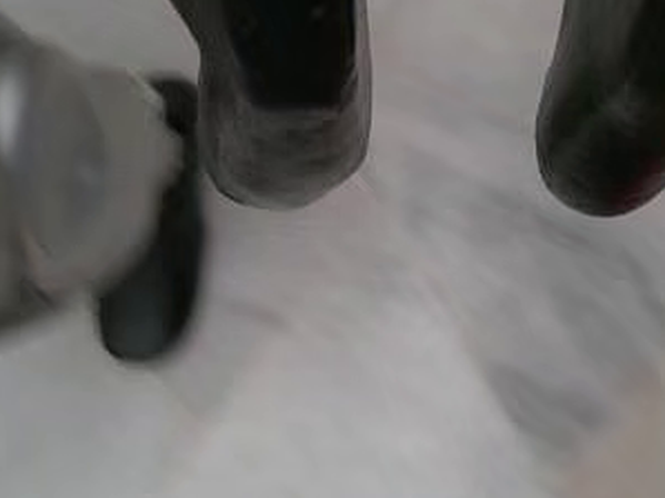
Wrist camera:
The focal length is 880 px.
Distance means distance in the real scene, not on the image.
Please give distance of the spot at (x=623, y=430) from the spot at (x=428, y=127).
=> The 3D distance between the spot at (x=623, y=430) and the spot at (x=428, y=127) comes to 24.2 centimetres.
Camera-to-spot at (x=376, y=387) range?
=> From where the picture was taken, the spot at (x=376, y=387) is about 58.9 centimetres away.
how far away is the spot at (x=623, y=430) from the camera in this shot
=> The depth of the spot at (x=623, y=430) is 58.3 centimetres.
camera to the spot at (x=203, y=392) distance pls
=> The image puts the spot at (x=203, y=392) at a depth of 59.3 centimetres.
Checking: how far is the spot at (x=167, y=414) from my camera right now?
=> From the viewpoint of this photo, the spot at (x=167, y=414) is 59.2 centimetres away.
